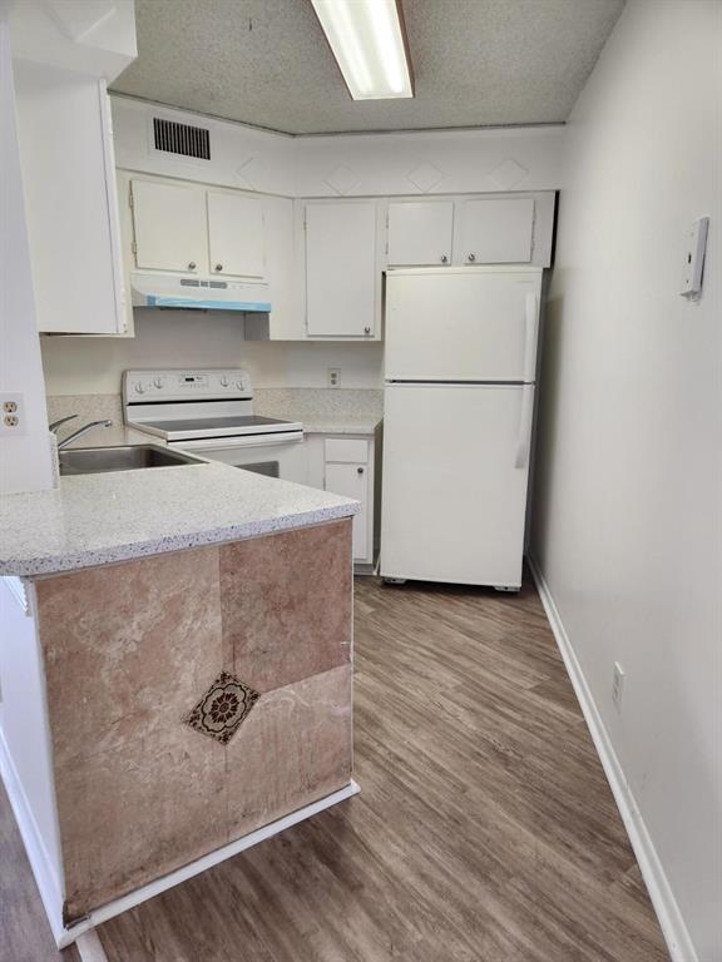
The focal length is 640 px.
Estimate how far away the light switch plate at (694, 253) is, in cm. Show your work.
Edge pixels: (702, 217), (691, 300)
Physical size ≈ 18.5 cm
Size in the image = √((702 - 691)² + (300 - 217)²) = 84 px
Depth = focal length · physical size / size in the image = 640 · 18.5 / 84 = 141.0 cm
